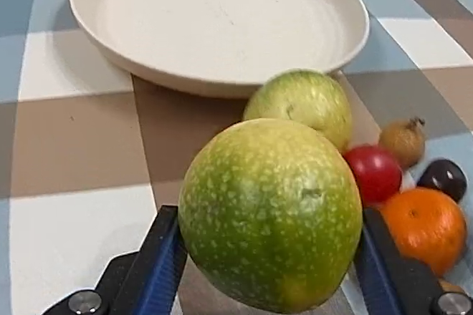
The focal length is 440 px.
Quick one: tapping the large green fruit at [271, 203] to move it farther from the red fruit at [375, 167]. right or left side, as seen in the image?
right
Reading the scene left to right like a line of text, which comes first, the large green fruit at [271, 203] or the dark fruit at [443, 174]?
the large green fruit
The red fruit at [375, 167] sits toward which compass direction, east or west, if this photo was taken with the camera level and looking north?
east
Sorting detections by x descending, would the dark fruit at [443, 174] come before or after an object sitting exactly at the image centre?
before
